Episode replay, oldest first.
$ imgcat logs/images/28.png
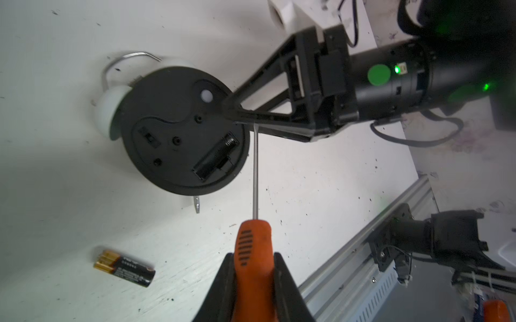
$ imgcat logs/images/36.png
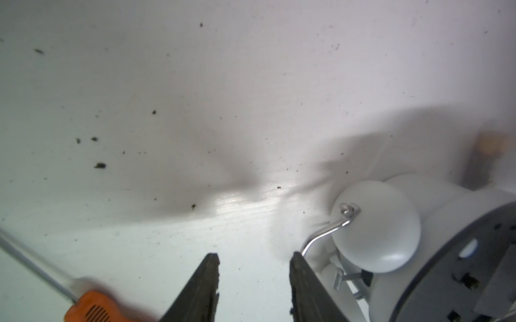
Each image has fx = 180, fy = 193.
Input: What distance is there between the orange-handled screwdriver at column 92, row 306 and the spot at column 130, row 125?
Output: 104 mm
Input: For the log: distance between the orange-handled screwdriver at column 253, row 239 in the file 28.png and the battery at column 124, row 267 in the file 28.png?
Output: 157 mm
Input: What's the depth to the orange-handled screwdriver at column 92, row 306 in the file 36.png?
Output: 106 mm
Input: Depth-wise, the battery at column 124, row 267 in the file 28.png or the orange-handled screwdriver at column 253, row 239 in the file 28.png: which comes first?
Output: the orange-handled screwdriver
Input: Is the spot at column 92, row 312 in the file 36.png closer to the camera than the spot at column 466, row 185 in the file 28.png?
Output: yes
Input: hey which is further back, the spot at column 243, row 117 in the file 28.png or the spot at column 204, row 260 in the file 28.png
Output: the spot at column 204, row 260 in the file 28.png
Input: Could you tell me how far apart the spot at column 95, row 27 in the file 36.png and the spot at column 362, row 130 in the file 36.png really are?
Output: 146 mm
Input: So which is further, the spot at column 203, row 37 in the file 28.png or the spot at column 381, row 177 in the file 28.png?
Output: the spot at column 381, row 177 in the file 28.png
